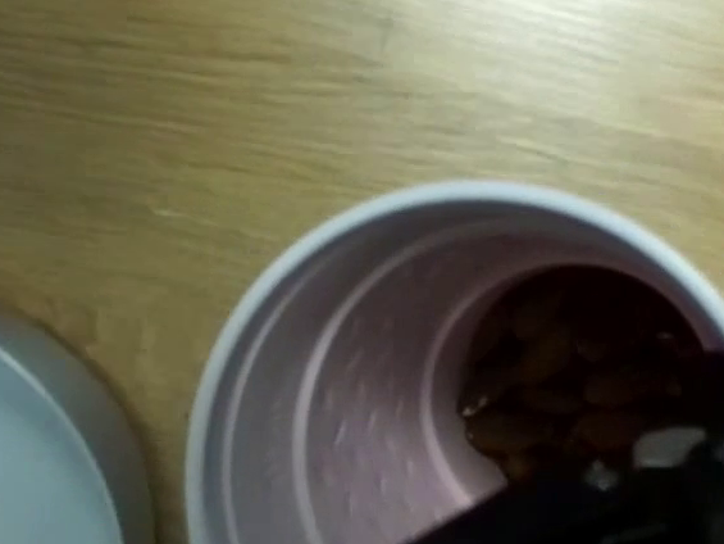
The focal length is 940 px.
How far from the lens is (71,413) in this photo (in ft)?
0.918

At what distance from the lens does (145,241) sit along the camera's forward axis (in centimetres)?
33.2

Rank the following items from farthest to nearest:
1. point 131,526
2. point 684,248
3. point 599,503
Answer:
1. point 684,248
2. point 131,526
3. point 599,503

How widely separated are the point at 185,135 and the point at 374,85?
0.064 meters

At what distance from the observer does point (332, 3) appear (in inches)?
12.54

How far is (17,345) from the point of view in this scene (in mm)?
288

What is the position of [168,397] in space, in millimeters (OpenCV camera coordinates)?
(-64, 43, 338)

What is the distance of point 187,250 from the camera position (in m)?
0.331

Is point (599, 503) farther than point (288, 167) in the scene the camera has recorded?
No

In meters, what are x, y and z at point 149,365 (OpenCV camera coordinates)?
(-0.070, 0.032, 0.337)

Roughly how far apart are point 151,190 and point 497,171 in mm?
114

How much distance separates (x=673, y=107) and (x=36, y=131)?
20.9 centimetres

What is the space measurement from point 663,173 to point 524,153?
4.9cm

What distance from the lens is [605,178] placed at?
0.320m

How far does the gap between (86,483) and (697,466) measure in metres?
0.256

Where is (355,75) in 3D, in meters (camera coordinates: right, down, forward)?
(-0.001, -0.065, 0.321)

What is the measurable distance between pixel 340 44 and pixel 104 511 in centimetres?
17.4

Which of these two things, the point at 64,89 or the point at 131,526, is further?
the point at 64,89

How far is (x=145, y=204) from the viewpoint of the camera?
33.1cm

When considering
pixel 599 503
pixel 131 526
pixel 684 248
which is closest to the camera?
pixel 599 503

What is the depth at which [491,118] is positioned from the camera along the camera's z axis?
1.050ft

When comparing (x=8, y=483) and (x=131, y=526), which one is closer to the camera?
(x=131, y=526)

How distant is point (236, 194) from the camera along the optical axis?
1.075 feet
